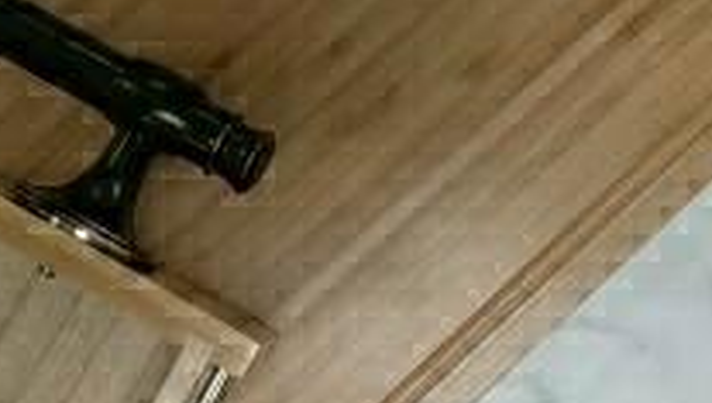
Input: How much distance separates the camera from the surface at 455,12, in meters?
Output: 0.437 meters
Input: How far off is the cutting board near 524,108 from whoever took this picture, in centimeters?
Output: 43.4 centimeters
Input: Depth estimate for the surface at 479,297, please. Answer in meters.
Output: 0.429 meters
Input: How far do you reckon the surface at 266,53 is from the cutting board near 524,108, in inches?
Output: 4.3 inches
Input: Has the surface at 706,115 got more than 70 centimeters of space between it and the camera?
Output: no
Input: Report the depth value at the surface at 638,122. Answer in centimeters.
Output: 43.6 centimeters
